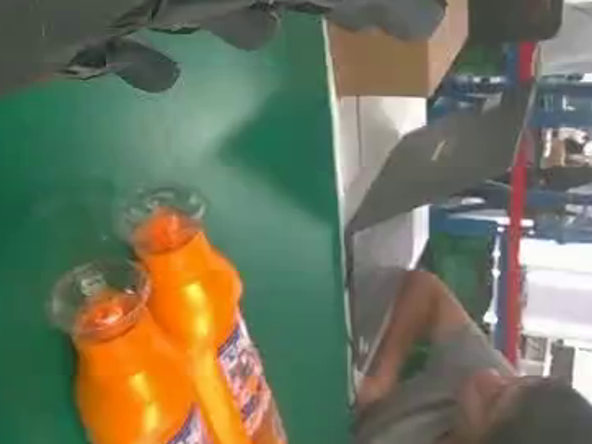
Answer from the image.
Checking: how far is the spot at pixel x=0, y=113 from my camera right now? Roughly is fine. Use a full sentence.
The spot at pixel x=0, y=113 sits 38 centimeters from the camera.
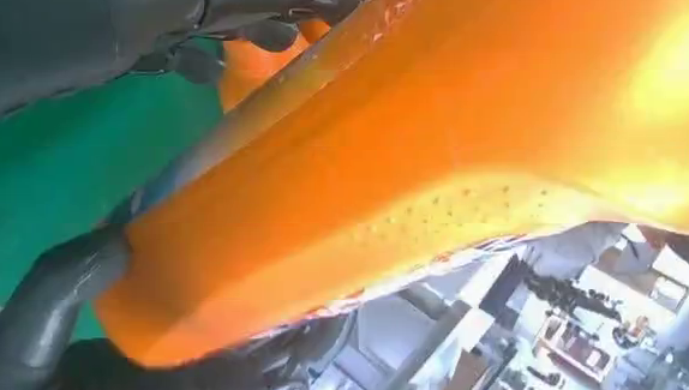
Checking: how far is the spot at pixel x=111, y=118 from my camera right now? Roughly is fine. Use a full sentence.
The spot at pixel x=111, y=118 sits 31 centimeters from the camera.
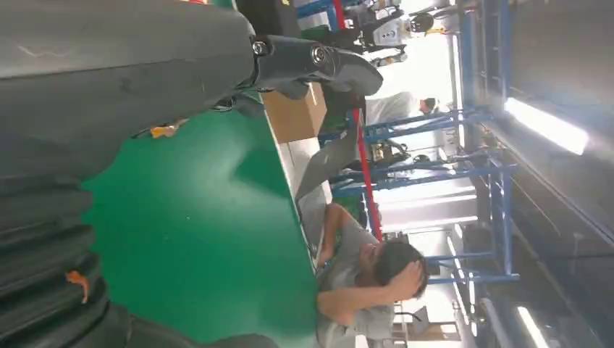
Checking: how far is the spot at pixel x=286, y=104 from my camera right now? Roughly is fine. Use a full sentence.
The spot at pixel x=286, y=104 sits 83 centimeters from the camera.
